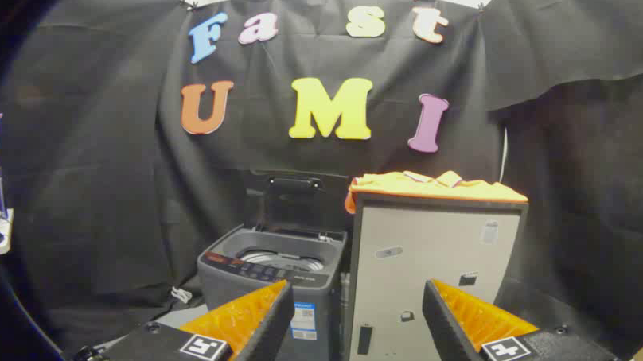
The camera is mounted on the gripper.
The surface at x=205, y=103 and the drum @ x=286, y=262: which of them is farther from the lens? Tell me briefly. The surface at x=205, y=103.
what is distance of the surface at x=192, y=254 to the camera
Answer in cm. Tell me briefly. About 128.7 cm.
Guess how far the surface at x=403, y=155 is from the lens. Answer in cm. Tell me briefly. Somewhere near 107.9 cm.
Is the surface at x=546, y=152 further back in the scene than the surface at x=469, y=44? Nope.
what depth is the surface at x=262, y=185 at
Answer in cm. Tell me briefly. Roughly 85.5 cm.
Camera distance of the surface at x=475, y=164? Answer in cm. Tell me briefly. Close to 98.1 cm.
